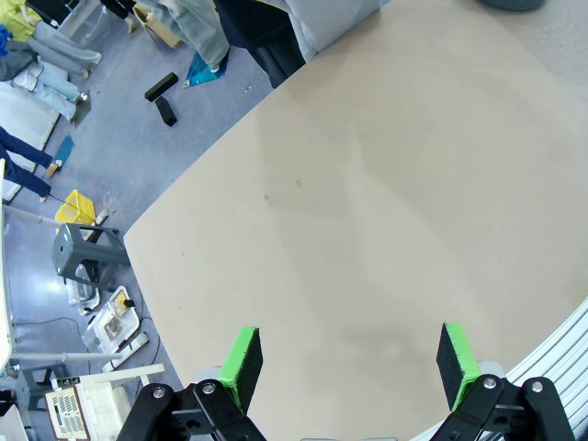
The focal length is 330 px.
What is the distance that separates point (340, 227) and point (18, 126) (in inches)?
149.81

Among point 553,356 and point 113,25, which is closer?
point 553,356

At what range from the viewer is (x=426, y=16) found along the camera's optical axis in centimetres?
48.3

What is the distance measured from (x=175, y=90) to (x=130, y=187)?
748 millimetres

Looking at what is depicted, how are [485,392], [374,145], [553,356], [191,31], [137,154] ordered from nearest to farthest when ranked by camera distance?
[485,392], [553,356], [374,145], [191,31], [137,154]

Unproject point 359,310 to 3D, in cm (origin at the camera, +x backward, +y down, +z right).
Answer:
(-43.7, 11.6, 9.2)

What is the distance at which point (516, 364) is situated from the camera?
1.089 ft

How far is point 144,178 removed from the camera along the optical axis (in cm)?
202.4

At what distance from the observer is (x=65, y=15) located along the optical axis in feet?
9.726

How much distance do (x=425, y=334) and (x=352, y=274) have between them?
13.2 cm

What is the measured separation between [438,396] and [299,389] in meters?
0.200

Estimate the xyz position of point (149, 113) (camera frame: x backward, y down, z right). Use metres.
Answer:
(-2.161, -0.807, -1.037)

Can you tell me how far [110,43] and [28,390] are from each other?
11.192ft

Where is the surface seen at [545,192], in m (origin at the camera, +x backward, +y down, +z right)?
(-0.359, -0.044, 0.345)

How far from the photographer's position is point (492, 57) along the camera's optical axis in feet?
1.383

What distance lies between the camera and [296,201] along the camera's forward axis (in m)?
0.512

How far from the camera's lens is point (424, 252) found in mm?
418

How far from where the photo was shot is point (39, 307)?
2.401m

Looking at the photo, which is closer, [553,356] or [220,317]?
[553,356]

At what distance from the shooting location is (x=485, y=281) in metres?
0.375

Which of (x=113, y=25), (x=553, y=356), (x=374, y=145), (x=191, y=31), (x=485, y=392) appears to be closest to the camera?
(x=485, y=392)

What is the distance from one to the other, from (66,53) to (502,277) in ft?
12.428

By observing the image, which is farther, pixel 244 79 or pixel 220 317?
pixel 244 79
